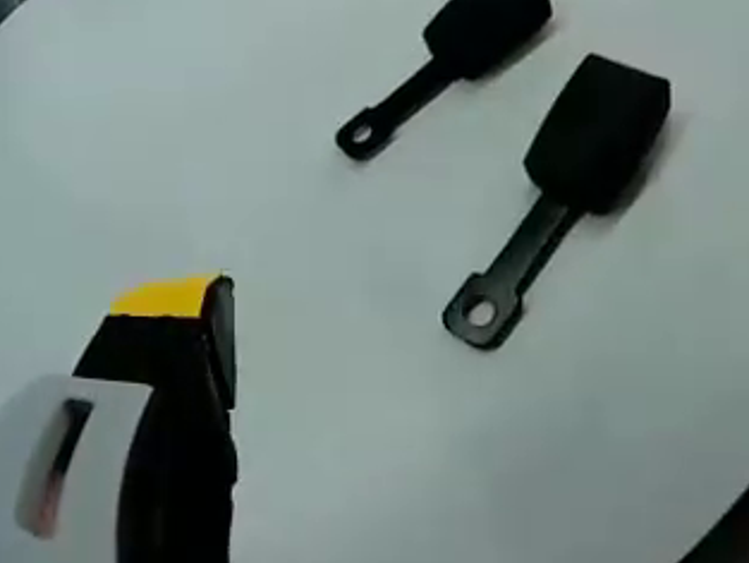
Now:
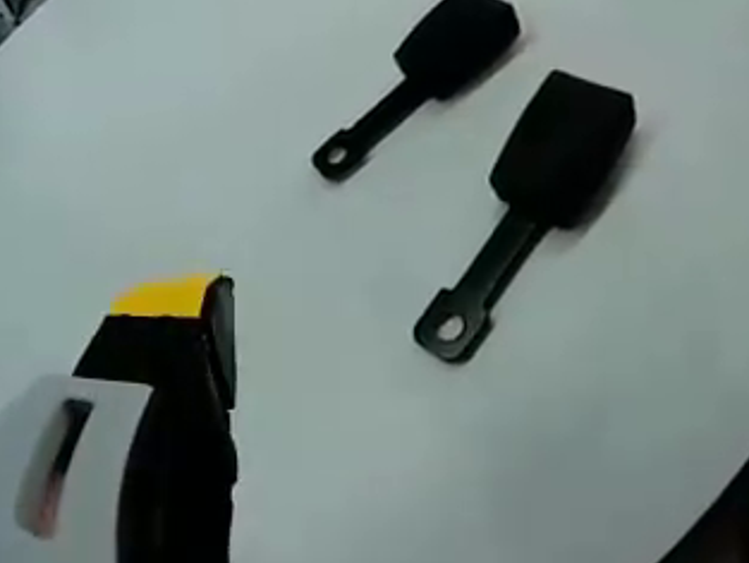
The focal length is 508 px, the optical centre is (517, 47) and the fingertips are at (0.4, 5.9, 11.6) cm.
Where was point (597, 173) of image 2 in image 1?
[631, 159]
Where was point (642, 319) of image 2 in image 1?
[676, 308]
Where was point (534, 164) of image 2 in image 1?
[570, 148]
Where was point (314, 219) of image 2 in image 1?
[337, 200]
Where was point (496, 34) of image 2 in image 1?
[527, 16]
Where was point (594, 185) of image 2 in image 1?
[629, 171]
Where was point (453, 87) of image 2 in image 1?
[483, 67]
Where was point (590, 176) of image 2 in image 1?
[625, 162]
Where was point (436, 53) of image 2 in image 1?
[466, 33]
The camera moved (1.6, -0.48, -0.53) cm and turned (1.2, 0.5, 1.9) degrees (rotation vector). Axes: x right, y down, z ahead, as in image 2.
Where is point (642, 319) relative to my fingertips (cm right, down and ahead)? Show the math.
In image 1: (676, 308)
Lens distortion: too large to triangulate
Estimated depth ~ 19.6 cm
Right of the camera ~ 5.5 cm
Down from the camera ~ 12.0 cm
From the fingertips = (right, down, depth) - fingertips = (5.5, 12.0, 19.6) - (0.4, 5.9, 11.6) = (5.1, 6.1, 8.0) cm
If I closed now, would that point be between the fingertips? no
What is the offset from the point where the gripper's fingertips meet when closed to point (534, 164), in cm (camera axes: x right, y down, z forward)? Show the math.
In image 1: (570, 148)
Lens distortion: small
Corrected for the turn = (570, 148) rotated by (-1.2, -0.5, -1.9) degrees = (569, 157)
Disparity in x = 569 - 534 = 35 px
Pixels from centre = 569 - 517 = 52 px
Depth = (focal length * move right - pixels from centre * move ahead) / disparity = (508 * 1.6 - 52 * (-0.53)) / 35 = (812.8 - (-27.56)) / 35 = 840.36 / 35 = 24.0 cm
Right of the camera = (x - centre x) * depth / focal length = (534 - 517) * 24.0 / 508 = 0.8 cm
Down from the camera = (y - centre y) * depth / focal length = (164 - 47) * 24.0 / 508 = 5.5 cm
From the fingertips = (right, down, depth) - fingertips = (0.8, 5.5, 24.0) - (0.4, 5.9, 11.6) = (0.4, -0.4, 12.4) cm
If I closed now, would that point be between the fingertips? no
